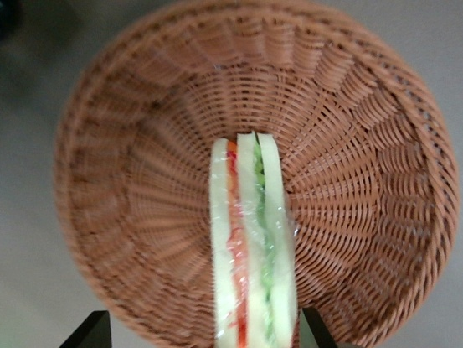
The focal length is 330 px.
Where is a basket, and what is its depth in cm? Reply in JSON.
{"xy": [138, 167], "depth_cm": 26.4}
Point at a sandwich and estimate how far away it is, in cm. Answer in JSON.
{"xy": [253, 252], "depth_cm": 21.7}
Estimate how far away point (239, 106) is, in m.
0.244
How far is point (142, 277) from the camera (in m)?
0.274
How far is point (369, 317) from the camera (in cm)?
25.2
